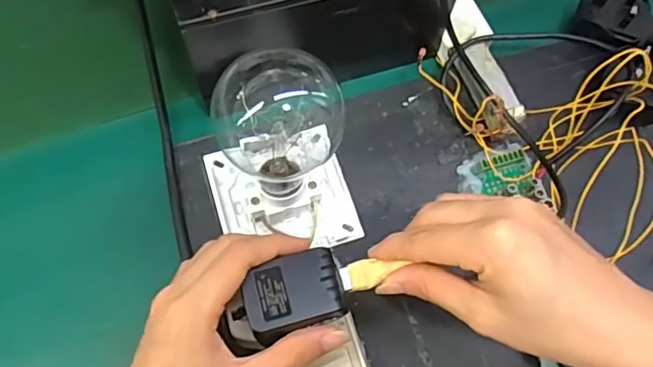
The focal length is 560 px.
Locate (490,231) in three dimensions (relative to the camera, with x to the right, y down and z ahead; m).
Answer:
(0.069, 0.020, 0.237)

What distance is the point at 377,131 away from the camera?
407mm

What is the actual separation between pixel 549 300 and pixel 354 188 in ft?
0.578

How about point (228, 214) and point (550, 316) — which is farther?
point (228, 214)

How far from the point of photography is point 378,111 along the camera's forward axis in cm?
41.2

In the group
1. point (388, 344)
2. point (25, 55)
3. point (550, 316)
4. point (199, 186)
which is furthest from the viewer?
point (25, 55)

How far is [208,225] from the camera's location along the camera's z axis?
14.71 inches

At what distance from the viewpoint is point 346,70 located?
16.98 inches

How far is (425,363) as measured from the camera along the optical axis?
0.345 metres

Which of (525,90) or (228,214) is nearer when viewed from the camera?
(228,214)

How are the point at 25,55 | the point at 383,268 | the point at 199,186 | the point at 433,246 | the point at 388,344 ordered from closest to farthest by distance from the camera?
the point at 433,246, the point at 383,268, the point at 388,344, the point at 199,186, the point at 25,55

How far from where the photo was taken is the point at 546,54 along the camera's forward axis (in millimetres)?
437

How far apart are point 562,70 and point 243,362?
326mm

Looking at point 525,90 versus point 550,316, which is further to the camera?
point 525,90

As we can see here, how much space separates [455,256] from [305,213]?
145mm

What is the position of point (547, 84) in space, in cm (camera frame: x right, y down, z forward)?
(16.8, -7.5, 42.7)

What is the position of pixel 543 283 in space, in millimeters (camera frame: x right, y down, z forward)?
(90, 41, 233)

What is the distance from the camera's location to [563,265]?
235mm

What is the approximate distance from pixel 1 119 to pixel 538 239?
381 mm

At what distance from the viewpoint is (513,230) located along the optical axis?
0.770 feet

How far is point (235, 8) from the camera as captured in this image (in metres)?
0.321

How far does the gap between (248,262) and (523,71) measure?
276 mm

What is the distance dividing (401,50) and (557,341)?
25.3 cm
